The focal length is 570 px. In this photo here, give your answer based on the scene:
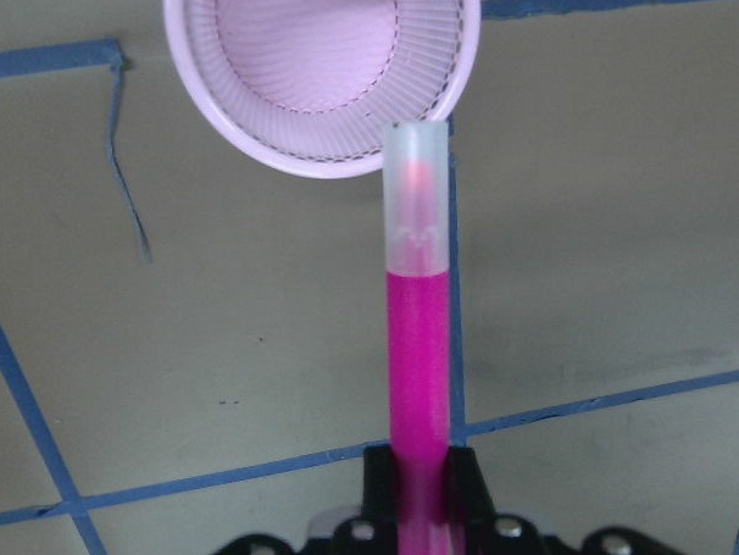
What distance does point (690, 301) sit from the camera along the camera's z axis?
1.150ft

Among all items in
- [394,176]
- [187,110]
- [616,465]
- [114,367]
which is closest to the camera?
[394,176]

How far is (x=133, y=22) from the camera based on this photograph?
24.1cm

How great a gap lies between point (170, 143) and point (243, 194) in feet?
0.132

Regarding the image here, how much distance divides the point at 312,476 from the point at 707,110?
1.025ft

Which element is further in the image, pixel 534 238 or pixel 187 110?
pixel 534 238

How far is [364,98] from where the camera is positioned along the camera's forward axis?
0.254m

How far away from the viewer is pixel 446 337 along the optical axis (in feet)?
0.470

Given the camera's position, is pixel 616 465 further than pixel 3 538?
Yes

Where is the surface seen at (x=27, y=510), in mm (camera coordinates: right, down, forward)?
(-205, 140, 341)

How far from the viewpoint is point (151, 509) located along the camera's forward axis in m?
0.355

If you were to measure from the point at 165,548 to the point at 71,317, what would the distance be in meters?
0.175

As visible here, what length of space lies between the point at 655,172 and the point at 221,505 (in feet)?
1.074

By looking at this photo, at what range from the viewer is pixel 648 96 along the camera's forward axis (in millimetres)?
290

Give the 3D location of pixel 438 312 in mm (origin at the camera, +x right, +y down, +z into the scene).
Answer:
(17, 9, 139)

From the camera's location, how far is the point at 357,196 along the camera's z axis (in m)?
0.289

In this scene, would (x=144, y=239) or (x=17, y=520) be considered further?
(x=17, y=520)

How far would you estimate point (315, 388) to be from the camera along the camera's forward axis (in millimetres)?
335

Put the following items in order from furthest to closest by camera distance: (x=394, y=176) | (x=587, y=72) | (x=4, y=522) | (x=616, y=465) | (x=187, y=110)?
(x=616, y=465)
(x=4, y=522)
(x=587, y=72)
(x=187, y=110)
(x=394, y=176)

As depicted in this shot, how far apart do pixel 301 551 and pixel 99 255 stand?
21.7 centimetres

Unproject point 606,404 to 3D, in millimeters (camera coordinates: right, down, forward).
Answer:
(158, 85, 377)

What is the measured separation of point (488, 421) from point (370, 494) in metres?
0.250

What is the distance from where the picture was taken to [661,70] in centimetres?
28.5
